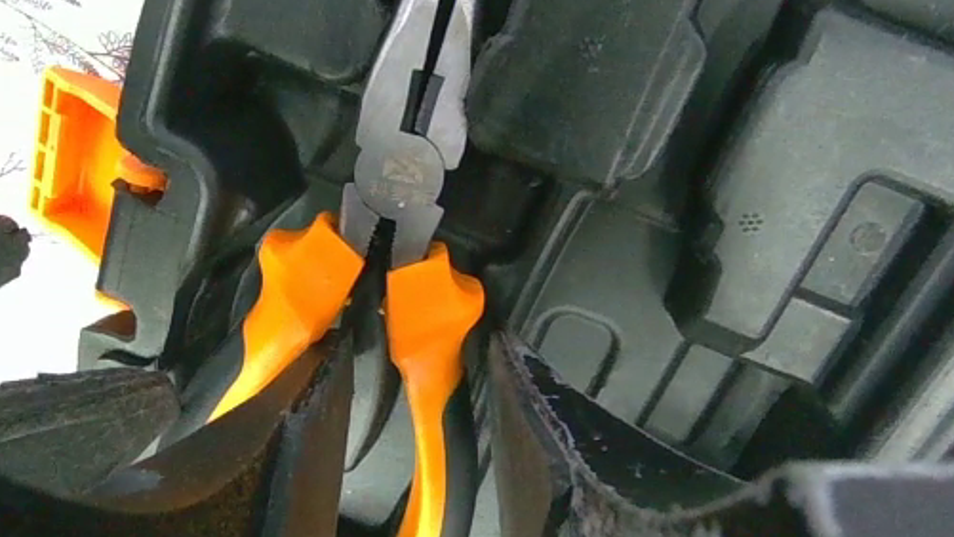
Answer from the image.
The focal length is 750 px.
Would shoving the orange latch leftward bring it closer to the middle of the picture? no
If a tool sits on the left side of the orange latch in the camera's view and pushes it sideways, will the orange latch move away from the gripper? no
